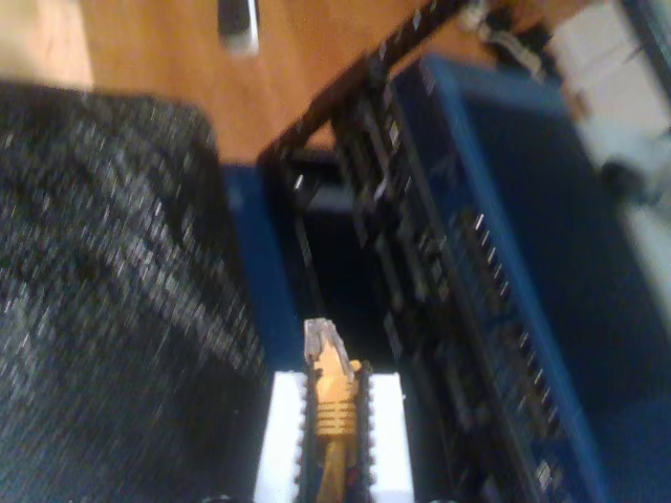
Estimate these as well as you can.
What is the distance between the spot at (106, 281) and the spot at (286, 327), measured point to point, in mm?
Answer: 219
Can you tell me whether the spot at (286, 327) or the spot at (106, 281) is closer to the camera?
Answer: spot at (106, 281)
Depth estimate for the spot at (408, 357), please. I need it in mm.
Answer: 573
Any idea how far the spot at (286, 133) is from the spot at (262, 74), in mm?
Answer: 1432
The spot at (286, 133) is how far from the camera, in mm?
Answer: 705
Does the gap between the lens and the spot at (179, 31) exceed 860 millimeters?
Answer: Yes.
Let me know the depth of the spot at (262, 74). I need it in mm.
Answer: 2056
How far is the spot at (164, 72) from where the picture was taken, in mm?
Answer: 1805
